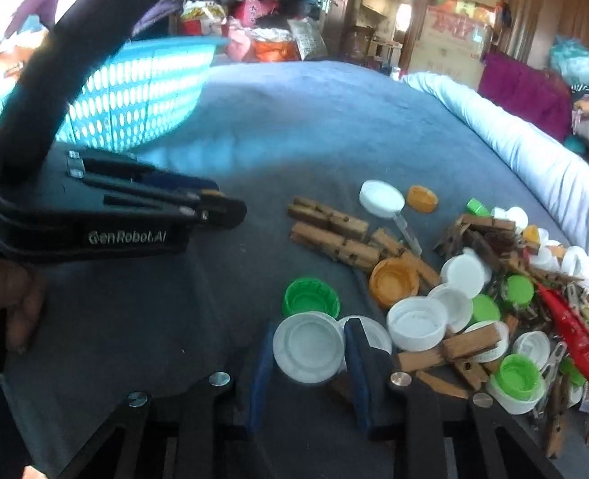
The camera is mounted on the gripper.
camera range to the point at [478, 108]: 56.1 centimeters
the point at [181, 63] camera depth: 21.3 centimeters
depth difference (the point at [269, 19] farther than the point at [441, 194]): 114.2 centimeters
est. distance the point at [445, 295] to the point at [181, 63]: 29.1 centimeters
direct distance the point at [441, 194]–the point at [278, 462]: 29.2 centimeters
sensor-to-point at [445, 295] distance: 14.1 centimeters
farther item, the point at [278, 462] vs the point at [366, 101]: the point at [366, 101]
